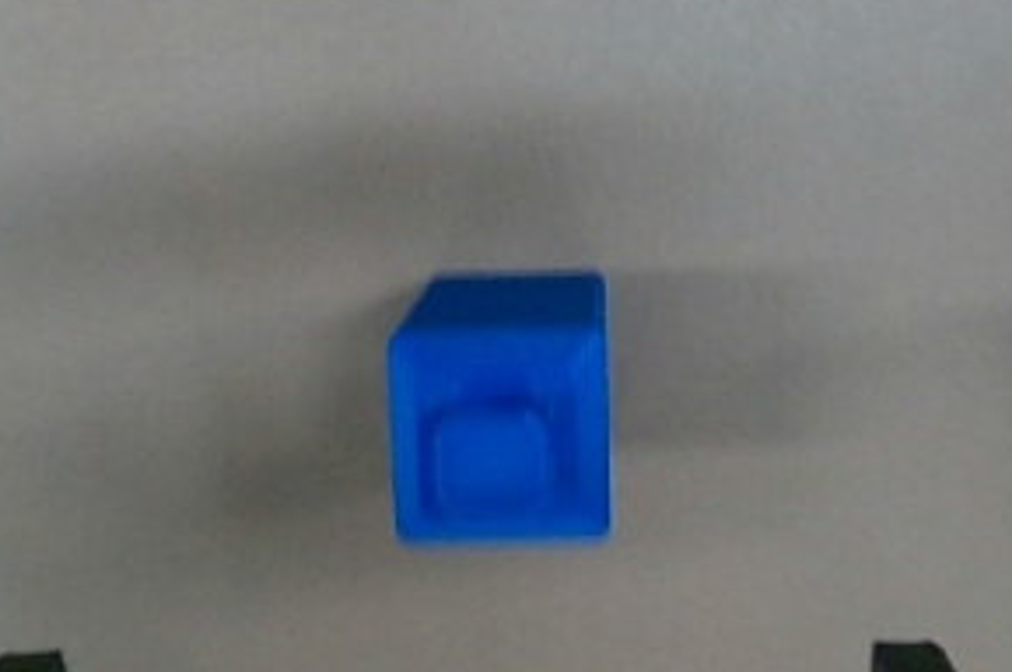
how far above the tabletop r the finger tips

0.189m.

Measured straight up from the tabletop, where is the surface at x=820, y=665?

0.000m.

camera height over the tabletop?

0.337m.

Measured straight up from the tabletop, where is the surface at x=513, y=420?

0.081m.

